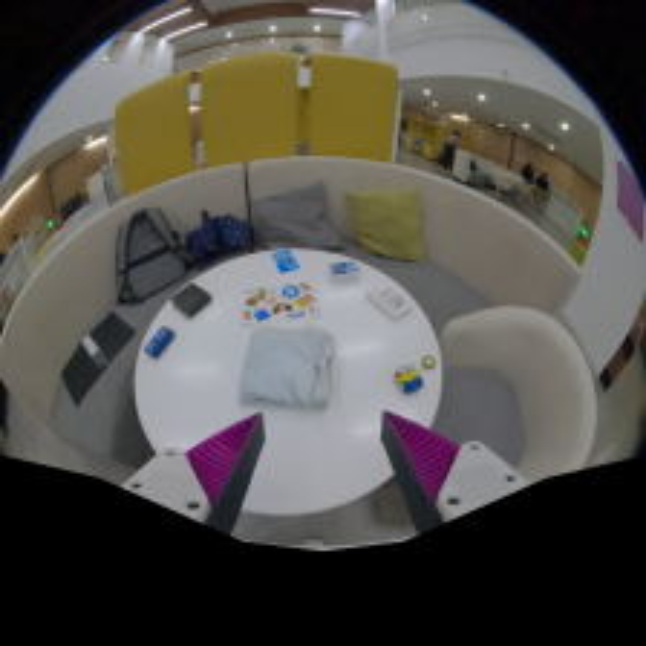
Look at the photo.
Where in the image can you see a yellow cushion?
(385, 223)
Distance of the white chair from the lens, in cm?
Approximately 70.0 centimetres.
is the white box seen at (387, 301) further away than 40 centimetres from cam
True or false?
True.
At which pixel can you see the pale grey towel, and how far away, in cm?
(286, 361), 55.4 centimetres
